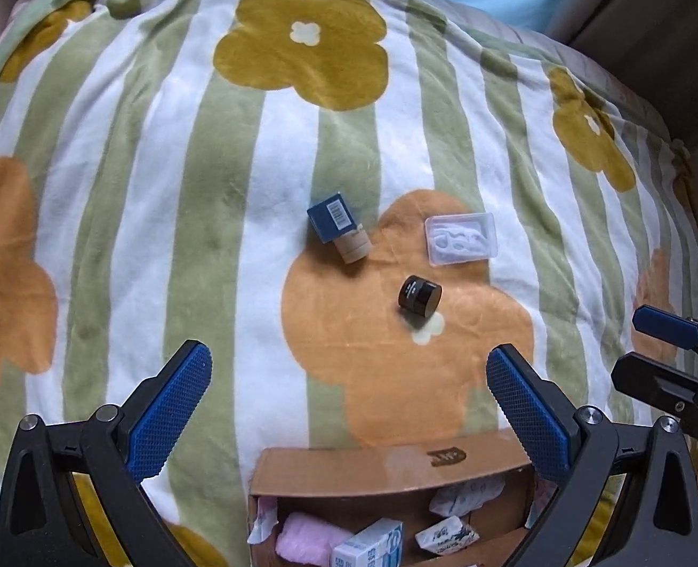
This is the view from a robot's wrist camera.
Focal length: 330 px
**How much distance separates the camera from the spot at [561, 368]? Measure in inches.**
12.9 inches

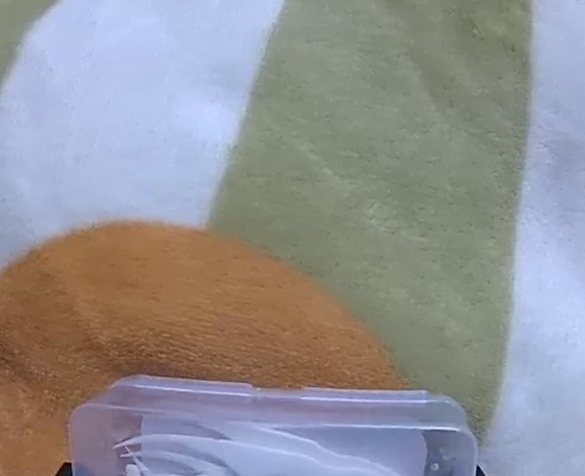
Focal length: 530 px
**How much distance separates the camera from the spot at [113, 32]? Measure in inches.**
5.1 inches

